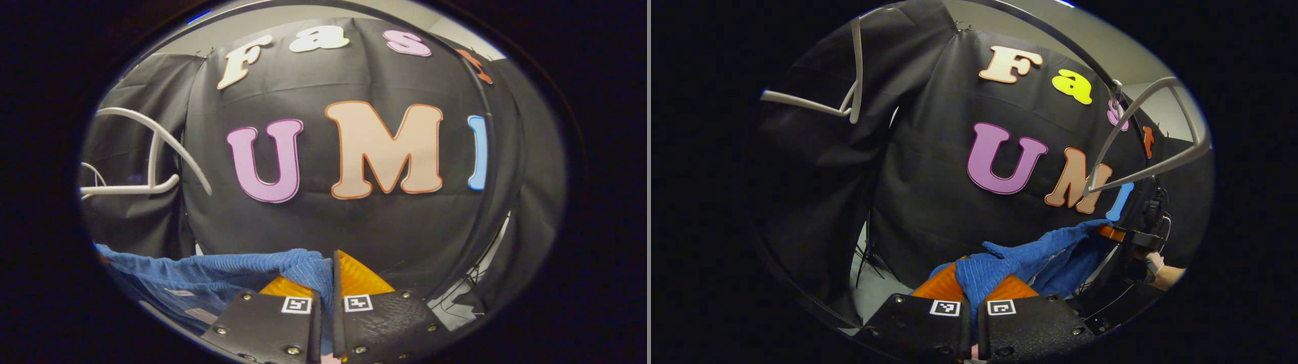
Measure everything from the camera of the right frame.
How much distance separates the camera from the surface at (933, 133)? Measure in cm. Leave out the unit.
59.0
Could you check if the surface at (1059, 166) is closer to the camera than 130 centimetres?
Yes
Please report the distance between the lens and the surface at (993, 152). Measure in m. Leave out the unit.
0.605
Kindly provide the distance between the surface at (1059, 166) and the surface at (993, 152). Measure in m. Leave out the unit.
0.287
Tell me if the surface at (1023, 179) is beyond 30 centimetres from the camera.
Yes
